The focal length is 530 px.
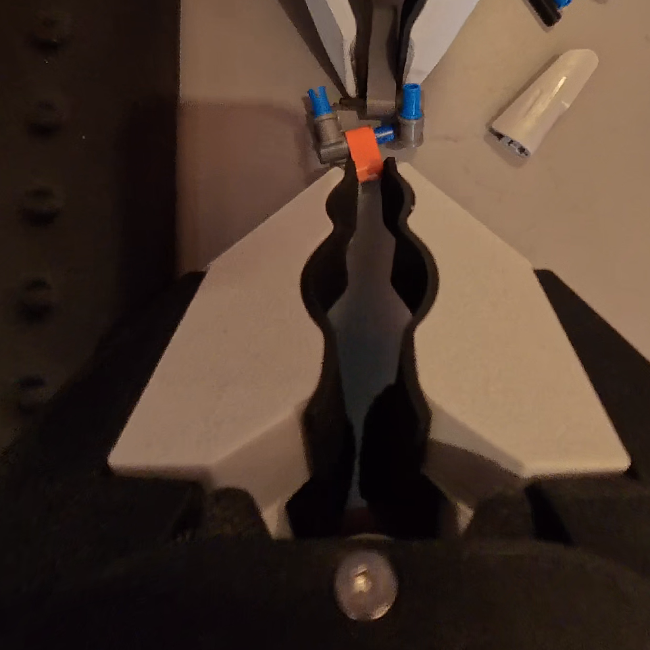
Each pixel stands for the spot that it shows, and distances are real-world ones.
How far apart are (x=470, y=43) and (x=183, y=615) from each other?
0.516 ft

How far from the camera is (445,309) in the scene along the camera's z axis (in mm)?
86

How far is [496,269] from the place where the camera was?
0.092 metres

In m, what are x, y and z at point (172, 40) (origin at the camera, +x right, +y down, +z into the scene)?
(-0.043, -0.081, 0.141)

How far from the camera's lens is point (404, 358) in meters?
0.079

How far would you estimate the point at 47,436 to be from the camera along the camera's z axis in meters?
0.074

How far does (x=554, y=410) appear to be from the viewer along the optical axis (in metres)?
0.071

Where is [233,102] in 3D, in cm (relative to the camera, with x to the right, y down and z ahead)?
(-2.6, -6.6, 14.8)

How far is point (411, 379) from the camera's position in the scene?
0.077 metres

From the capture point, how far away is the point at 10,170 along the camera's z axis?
12.8 centimetres

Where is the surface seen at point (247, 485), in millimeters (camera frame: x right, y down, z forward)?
(-9, 18, 72)

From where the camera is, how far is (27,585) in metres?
0.062

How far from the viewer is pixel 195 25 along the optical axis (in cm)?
14.6
